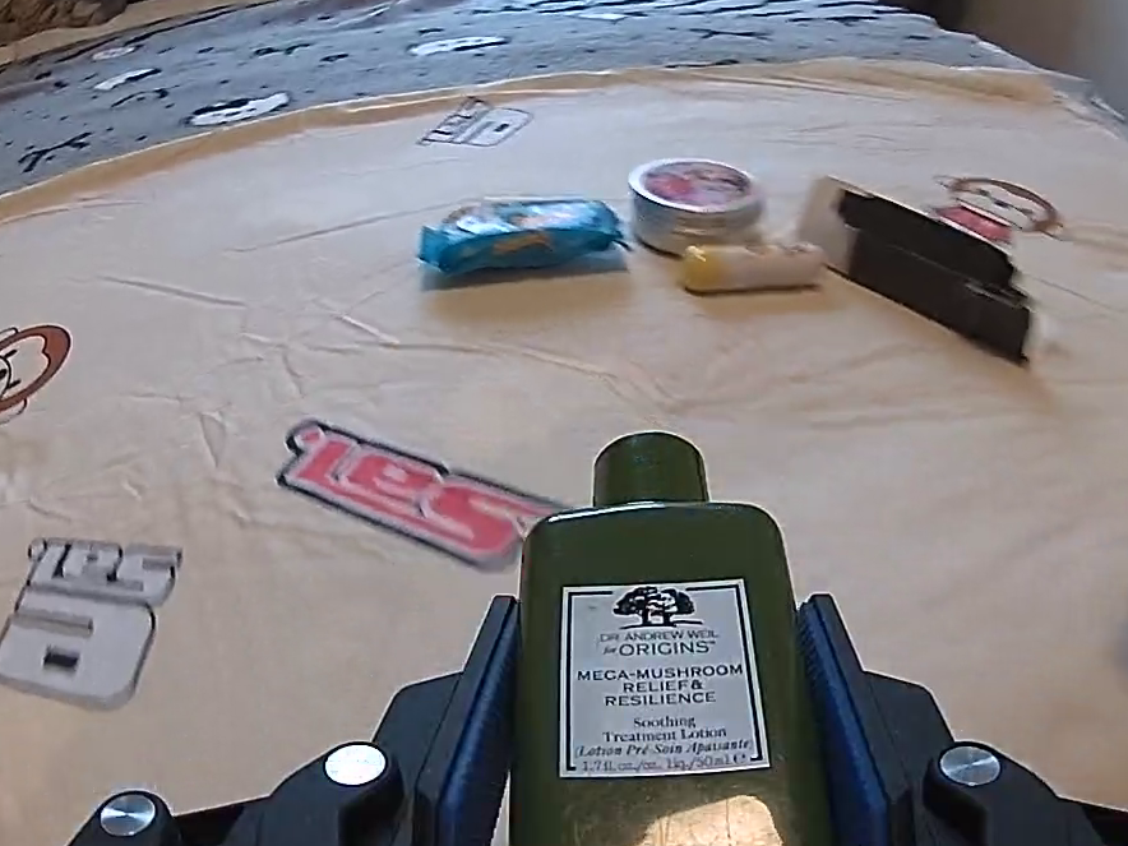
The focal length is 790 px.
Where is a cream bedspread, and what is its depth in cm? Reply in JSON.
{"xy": [220, 314], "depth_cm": 33.2}
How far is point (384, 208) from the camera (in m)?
0.416
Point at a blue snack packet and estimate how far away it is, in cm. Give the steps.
Position in the image: (519, 237)
Edges: (419, 245), (619, 224)
Size in the image = sqrt((619 - 419)^2 + (245 - 224)^2) = 201 px
Actual size: about 9.5 cm
Depth = focal length * actual size / size in the image = 790 * 9.5 / 201 = 37.3 cm
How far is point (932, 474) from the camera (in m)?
0.270
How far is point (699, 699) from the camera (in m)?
0.097
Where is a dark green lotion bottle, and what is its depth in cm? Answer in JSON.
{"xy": [666, 697], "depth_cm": 9.7}
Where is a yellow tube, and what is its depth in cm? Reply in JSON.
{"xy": [749, 267], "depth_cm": 35.5}
